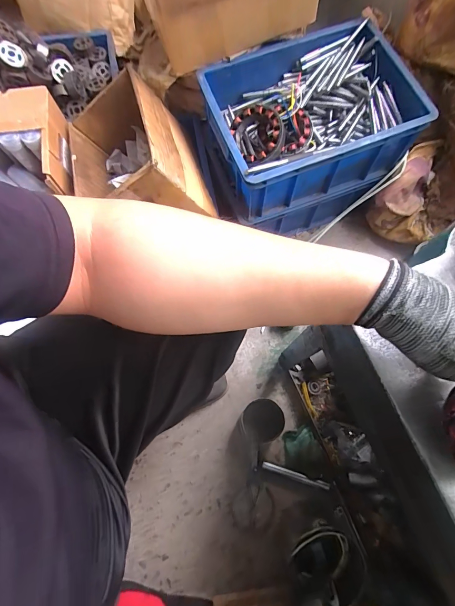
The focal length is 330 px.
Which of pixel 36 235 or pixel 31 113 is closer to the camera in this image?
pixel 36 235

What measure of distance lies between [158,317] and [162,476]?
0.590 meters

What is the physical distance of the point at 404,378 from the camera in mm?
338

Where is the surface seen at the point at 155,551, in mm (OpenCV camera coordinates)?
(-153, 531, 672)

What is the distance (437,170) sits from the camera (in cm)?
77.3

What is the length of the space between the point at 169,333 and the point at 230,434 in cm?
52.5

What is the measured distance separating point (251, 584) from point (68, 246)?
29.40 inches

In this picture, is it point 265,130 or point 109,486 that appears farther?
point 265,130

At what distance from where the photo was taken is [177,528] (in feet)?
2.241

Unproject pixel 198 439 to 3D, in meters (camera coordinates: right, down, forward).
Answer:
(-0.067, 0.316, 0.735)

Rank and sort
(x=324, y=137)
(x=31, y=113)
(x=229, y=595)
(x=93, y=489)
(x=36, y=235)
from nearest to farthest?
(x=36, y=235)
(x=93, y=489)
(x=229, y=595)
(x=31, y=113)
(x=324, y=137)

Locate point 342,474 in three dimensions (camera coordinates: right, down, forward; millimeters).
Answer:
(249, 375, 687)

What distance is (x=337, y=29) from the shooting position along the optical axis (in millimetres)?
733

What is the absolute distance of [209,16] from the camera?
0.623 m

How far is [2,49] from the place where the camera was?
72.8 cm

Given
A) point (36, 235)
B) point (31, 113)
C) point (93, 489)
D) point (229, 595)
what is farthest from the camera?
point (31, 113)

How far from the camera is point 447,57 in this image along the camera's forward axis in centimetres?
72.0

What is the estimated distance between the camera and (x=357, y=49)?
74.4 cm

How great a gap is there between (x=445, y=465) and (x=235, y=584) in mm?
566

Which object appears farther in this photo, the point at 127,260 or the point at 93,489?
the point at 93,489

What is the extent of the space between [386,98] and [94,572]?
0.952 m

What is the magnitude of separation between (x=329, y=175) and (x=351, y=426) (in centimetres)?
53.1

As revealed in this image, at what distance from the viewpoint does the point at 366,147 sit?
650 millimetres
